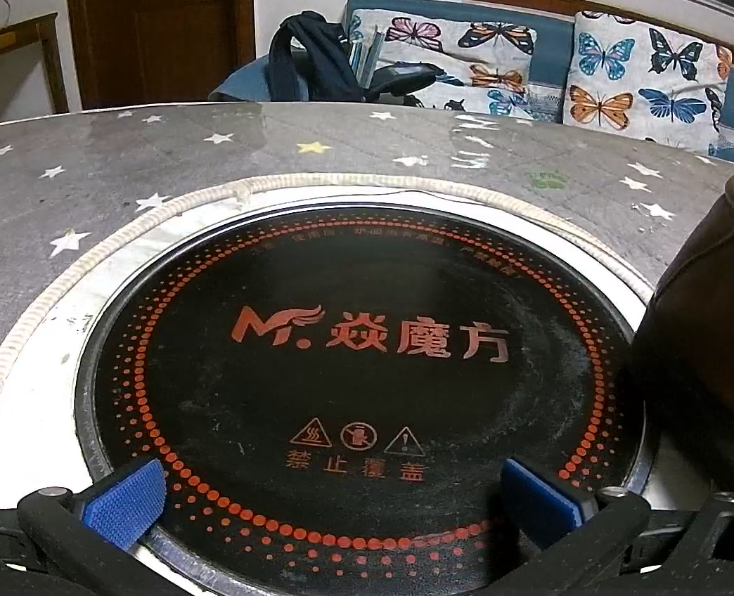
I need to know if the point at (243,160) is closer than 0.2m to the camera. No.
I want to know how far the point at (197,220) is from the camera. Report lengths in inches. 11.2in.
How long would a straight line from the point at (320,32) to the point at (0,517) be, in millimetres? 1171mm.
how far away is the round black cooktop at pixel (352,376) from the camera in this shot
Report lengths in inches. 7.5in.
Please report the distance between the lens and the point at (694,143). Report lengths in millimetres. 1471mm.
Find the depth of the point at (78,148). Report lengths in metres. 0.395m.
